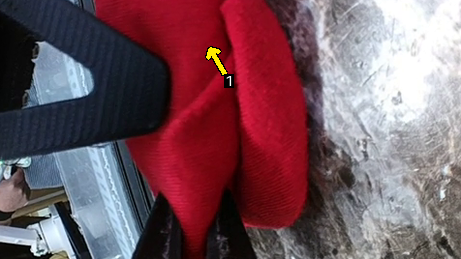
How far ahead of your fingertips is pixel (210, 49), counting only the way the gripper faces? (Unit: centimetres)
1.0 cm
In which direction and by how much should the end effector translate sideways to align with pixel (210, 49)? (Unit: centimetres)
Right: 0.3 cm
